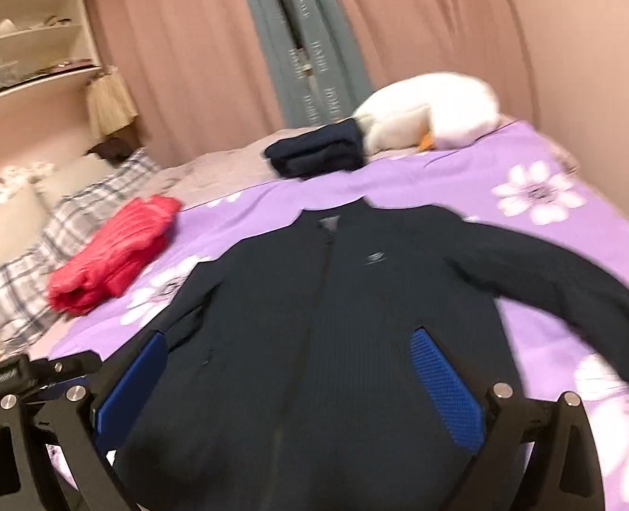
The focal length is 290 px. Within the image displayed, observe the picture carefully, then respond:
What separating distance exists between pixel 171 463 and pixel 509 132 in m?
1.04

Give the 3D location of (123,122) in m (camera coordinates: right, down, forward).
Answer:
(-1.147, -0.811, 1.344)

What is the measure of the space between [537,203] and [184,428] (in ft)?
2.47

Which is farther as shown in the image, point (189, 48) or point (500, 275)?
point (189, 48)

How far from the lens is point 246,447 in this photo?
26.6 centimetres

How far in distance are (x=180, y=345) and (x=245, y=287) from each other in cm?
16.6

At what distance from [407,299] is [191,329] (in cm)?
36.5

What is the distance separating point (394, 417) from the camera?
261 millimetres

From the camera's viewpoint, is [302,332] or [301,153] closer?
[302,332]

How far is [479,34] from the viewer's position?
0.93 meters

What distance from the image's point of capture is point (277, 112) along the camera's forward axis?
1.37m

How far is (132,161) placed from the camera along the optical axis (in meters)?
1.27

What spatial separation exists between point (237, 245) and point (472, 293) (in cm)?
52.7

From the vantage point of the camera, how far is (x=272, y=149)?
84.8 cm

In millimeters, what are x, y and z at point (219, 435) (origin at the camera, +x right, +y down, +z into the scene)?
(-109, 218, 287)

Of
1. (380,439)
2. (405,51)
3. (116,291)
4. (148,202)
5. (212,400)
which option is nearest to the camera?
(380,439)

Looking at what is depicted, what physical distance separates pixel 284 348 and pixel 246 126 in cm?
138.7

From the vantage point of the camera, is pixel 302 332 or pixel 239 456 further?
pixel 302 332

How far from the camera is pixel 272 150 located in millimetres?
847

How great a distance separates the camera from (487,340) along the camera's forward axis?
29.5cm

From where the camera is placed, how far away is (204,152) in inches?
62.32

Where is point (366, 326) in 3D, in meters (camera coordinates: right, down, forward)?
(0.072, 0.096, 0.387)

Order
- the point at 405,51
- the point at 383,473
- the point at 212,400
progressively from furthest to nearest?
the point at 405,51 → the point at 212,400 → the point at 383,473
